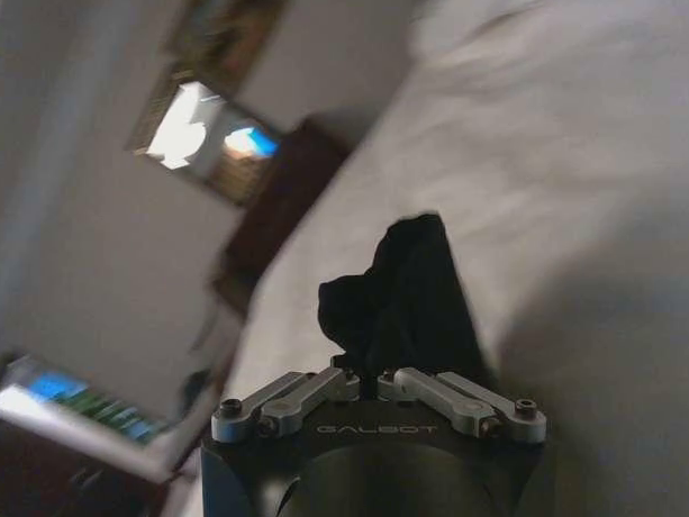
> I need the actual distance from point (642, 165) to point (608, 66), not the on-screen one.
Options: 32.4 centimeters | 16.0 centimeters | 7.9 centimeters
16.0 centimeters
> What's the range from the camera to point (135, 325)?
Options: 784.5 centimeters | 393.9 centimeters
393.9 centimeters
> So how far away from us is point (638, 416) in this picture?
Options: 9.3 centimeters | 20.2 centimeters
20.2 centimeters
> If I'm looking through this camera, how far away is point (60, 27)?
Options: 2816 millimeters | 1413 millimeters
2816 millimeters
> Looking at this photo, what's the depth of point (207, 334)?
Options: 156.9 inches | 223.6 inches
156.9 inches
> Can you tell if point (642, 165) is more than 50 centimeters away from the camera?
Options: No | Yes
No
